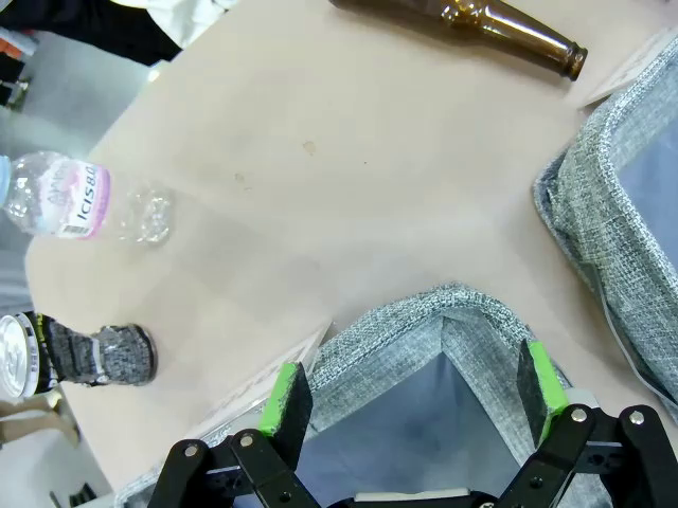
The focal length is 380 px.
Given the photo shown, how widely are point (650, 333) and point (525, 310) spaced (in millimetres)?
88

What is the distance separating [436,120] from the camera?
9.61 inches

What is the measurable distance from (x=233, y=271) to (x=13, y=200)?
6.55 inches

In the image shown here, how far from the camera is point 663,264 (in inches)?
4.41

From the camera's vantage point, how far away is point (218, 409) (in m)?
0.270

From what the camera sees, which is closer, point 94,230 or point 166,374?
point 94,230

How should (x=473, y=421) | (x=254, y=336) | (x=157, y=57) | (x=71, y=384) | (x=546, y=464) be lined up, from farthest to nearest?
(x=157, y=57) → (x=71, y=384) → (x=254, y=336) → (x=473, y=421) → (x=546, y=464)

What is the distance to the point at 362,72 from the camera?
262mm

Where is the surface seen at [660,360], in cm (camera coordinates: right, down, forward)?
(15.9, 5.0, 13.7)

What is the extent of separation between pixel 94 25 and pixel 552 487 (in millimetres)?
1236

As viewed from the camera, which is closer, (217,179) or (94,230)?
(94,230)

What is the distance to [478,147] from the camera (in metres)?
0.235

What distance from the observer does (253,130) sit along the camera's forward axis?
0.283m

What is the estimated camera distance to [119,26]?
2.706ft

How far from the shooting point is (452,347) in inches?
8.69

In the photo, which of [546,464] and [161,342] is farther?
[161,342]

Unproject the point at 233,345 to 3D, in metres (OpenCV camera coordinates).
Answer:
(-0.078, 0.063, 0.272)

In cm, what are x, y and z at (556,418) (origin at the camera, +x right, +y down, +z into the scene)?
(6.3, 4.6, 9.2)

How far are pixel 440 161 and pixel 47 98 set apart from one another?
7.637 feet

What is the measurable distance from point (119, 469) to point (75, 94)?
192.5 cm

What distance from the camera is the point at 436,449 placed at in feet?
0.724

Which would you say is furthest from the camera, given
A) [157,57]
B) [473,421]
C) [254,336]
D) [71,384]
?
[157,57]

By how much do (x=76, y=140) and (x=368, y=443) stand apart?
1.860 m
